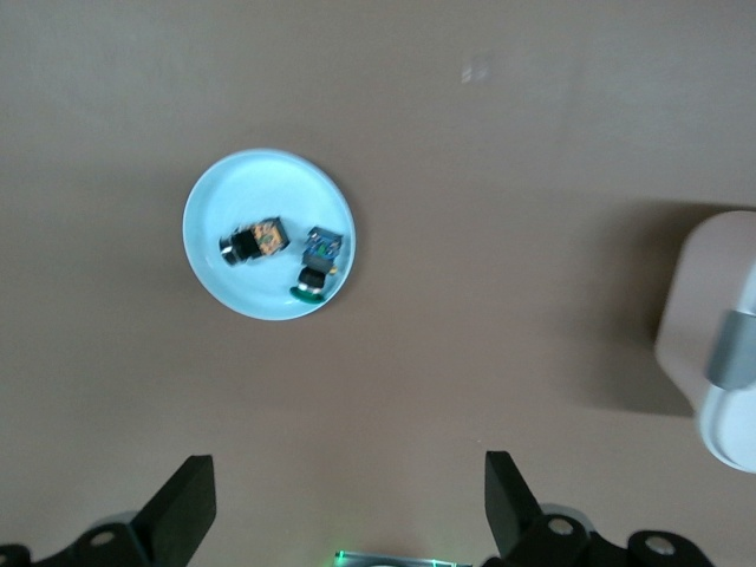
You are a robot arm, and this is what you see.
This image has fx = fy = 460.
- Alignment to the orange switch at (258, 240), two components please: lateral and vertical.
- The offset is 12 cm to the left and 8 cm up.
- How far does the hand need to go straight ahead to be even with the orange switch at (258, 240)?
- 32 cm more.
